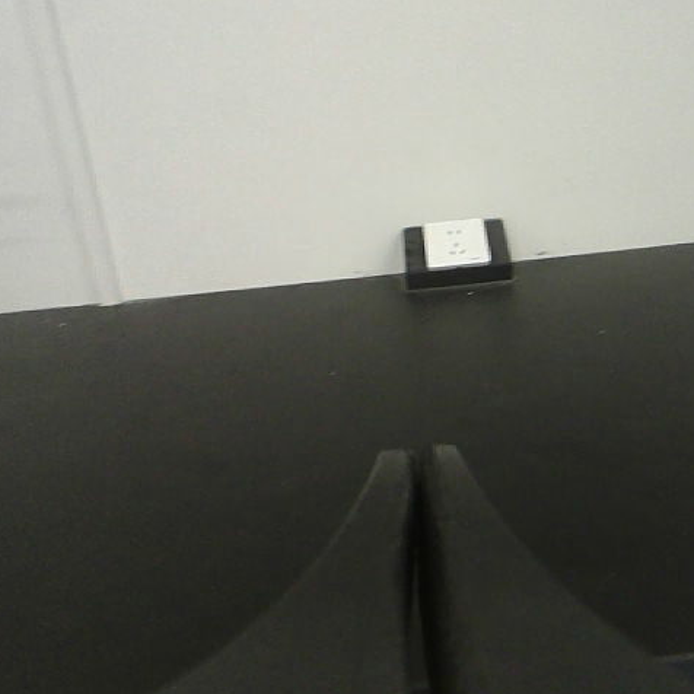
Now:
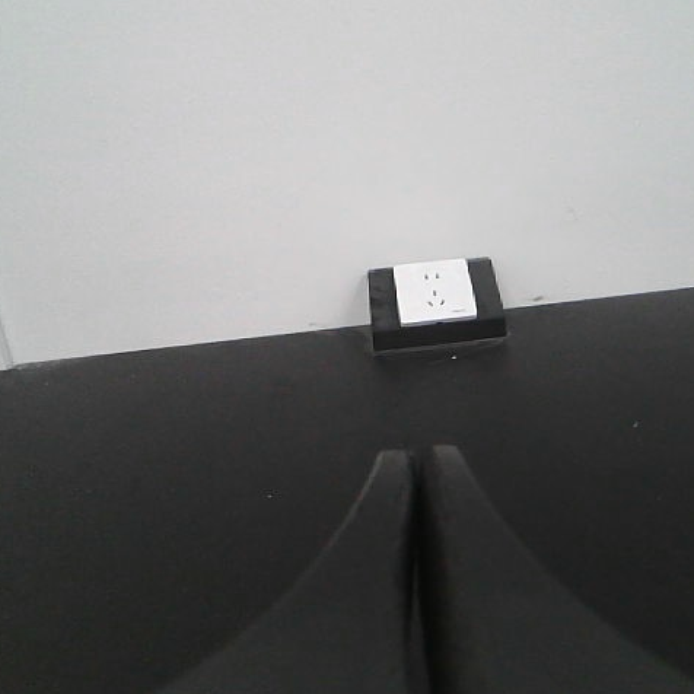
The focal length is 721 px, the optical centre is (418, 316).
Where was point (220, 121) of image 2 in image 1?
[289, 107]
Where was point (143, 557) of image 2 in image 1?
[249, 406]
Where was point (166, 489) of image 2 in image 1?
[258, 371]
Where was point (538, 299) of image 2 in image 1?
[542, 254]
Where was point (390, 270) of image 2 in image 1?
[420, 228]
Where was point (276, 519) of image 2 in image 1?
[340, 386]
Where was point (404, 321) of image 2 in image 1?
[432, 266]
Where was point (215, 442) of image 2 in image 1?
[289, 345]
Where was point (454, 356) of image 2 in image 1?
[471, 292]
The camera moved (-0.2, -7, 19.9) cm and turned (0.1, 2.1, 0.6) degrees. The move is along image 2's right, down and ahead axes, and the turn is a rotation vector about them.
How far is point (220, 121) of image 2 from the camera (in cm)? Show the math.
Same point in image 1: (289, 107)
Lens distortion: small
Corrected for the turn = (289, 107) rotated by (-0.1, -2.1, -0.6) degrees = (259, 108)
Parallax in x = 259 - 220 = 39 px
Pixels from centre = 259 - 418 = -159 px
Depth = (focal length * move right - pixels from centre * move ahead) / parallax = (721 * (-0.2) - (-159) * 19.9) / 39 = (-144.2 - (-3164.1)) / 39 = 3019.9 / 39 = 77.4 cm
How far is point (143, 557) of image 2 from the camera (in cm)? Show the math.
Same point in image 1: (249, 406)
Lens distortion: small
Corrected for the turn = (249, 406) rotated by (-0.1, -2.1, -0.6) degrees = (222, 410)
Parallax in y = 410 - 557 = -147 px
Pixels from centre = 410 - 316 = 94 px
Depth = (focal length * move down - pixels from centre * move ahead) / parallax = (721 * (-7) - 94 * 19.9) / (-147) = (-5047 - 1870.6) / (-147) = -6917.6 / (-147) = 47.1 cm
